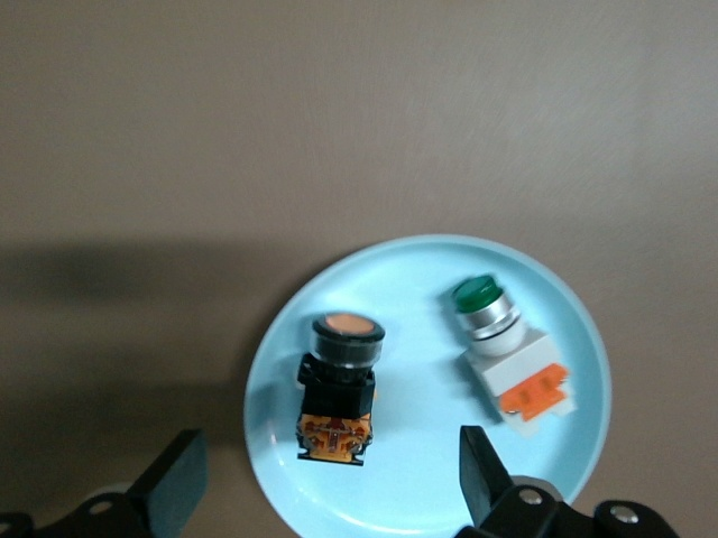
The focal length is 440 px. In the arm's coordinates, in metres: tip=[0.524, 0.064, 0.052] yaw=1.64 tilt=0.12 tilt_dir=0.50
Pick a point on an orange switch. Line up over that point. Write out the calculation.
Orange switch: at (340, 387)
Going straight down, the gripper lands at: (336, 395)
Error right in the picture ~ 0.002 m
Error up in the picture ~ 0.004 m
Picture right, in the arm's axes = (cos(yaw), sin(yaw)) = (cos(1.64), sin(1.64)) = (-0.069, 0.998)
Picture up, in the arm's axes = (-sin(yaw), cos(yaw)) = (-0.998, -0.069)
Move = error right * picture right + error up * picture up = 0.002 * (-0.069, 0.998) + 0.004 * (-0.998, -0.069) = (-0.004, 0.002) m
New position = tip + move = (0.524, 0.064) + (-0.004, 0.002) = (0.520, 0.066) m
Length of the move = sqrt((-0.004)**2 + 0.002**2) = 0.004 m
Already lined up (within 0.02 m)? 0.004 < 0.02, so yes
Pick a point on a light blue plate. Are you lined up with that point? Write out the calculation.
Light blue plate: at (415, 280)
Going straight down, the gripper lands at: (336, 395)
Error right in the picture ~ 0.040 m
Error up in the picture ~ 0.046 m
Picture right, in the arm's axes = (cos(yaw), sin(yaw)) = (cos(1.64), sin(1.64)) = (-0.069, 0.998)
Picture up, in the arm's axes = (-sin(yaw), cos(yaw)) = (-0.998, -0.069)
Move = error right * picture right + error up * picture up = 0.040 * (-0.069, 0.998) + 0.046 * (-0.998, -0.069) = (-0.049, 0.037) m
New position = tip + move = (0.524, 0.064) + (-0.049, 0.037) = (0.475, 0.101) m
Length of the move = sqrt((-0.049)**2 + 0.037**2) = 0.061 m
Lined up (within 0.02 m)? 0.061 >= 0.02, so no
